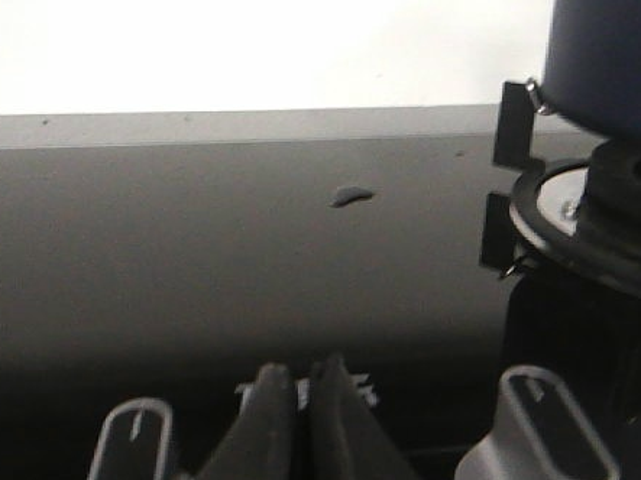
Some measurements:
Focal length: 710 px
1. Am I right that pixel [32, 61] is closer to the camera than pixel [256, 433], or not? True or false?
false
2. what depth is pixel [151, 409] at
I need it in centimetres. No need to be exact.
17 centimeters
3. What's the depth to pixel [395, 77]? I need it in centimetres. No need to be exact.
58 centimeters
